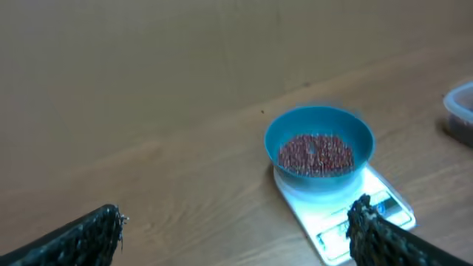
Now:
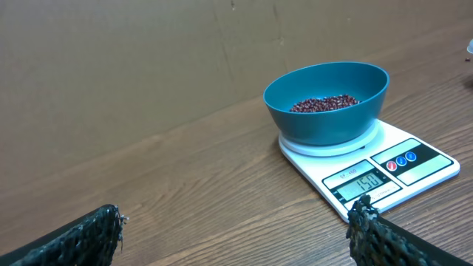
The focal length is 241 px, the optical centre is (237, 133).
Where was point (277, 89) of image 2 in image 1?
[276, 128]
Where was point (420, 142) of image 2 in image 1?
[390, 196]
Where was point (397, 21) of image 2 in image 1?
[392, 37]
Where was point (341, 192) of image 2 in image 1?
[323, 239]
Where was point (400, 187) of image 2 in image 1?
hidden
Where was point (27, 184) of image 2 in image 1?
[28, 183]
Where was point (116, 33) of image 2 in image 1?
[115, 46]
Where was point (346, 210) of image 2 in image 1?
[326, 256]
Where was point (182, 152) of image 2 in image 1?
[183, 167]
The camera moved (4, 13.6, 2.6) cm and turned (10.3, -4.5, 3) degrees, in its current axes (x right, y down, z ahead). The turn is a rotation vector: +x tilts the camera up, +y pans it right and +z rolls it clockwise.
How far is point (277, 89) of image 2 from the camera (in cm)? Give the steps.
Same point in image 1: (276, 128)
Lens distortion: small
With the camera's turn undone = (276, 128) rotated by (-10.3, 4.5, -3) degrees = (297, 169)
Disparity in y = 169 - 89 = 80 px
Pixels from centre = 169 - 133 = 36 px
Depth = (focal length · move down - pixels from centre · move ahead) / disparity = (241 · 13.6 - 36 · 2.6) / 80 = (3277.6 - 93.6) / 80 = 3184 / 80 = 39.8 cm
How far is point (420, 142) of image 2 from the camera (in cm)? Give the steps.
Same point in image 1: (390, 196)
Lens distortion: small
With the camera's turn undone = (390, 196) rotated by (-10.3, 4.5, -3) degrees = (434, 241)
Disparity in y = 241 - 142 = 99 px
Pixels from centre = 241 - 133 = 108 px
Depth = (focal length · move down - pixels from centre · move ahead) / disparity = (241 · 13.6 - 108 · 2.6) / 99 = (3277.6 - 280.8) / 99 = 2996.8 / 99 = 30.3 cm
